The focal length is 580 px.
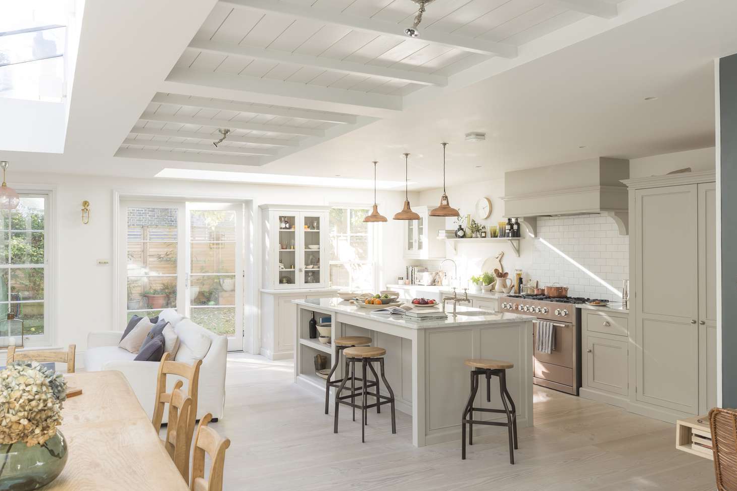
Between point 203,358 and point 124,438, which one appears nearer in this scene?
point 124,438

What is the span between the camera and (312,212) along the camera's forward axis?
845 centimetres

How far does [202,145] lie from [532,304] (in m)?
3.95

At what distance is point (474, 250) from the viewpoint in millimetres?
8308

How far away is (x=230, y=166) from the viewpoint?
694 centimetres

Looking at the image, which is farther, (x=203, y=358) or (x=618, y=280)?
(x=618, y=280)

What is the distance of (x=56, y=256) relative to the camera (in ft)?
23.5

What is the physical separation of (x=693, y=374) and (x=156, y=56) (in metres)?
4.71

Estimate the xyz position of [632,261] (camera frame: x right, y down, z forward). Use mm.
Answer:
(2427, 148, 5282)

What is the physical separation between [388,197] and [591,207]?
13.2 ft

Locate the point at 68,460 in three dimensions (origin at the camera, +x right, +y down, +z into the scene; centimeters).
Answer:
(-103, 74, 198)

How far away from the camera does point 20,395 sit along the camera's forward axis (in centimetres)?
158

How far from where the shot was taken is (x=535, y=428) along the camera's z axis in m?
4.87

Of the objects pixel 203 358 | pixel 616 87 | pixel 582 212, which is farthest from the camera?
pixel 582 212

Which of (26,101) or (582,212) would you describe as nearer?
(26,101)

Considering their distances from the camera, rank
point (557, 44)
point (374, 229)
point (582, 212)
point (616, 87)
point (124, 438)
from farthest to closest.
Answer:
1. point (374, 229)
2. point (582, 212)
3. point (616, 87)
4. point (557, 44)
5. point (124, 438)

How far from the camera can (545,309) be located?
20.7ft

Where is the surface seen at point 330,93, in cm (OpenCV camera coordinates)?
(-26, -102, 387)

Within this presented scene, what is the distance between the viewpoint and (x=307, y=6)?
2.61 metres

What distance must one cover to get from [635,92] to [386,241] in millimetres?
6103

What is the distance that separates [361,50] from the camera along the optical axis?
3212mm

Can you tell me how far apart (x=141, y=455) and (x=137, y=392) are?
2.96 meters

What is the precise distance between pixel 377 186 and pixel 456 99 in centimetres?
535
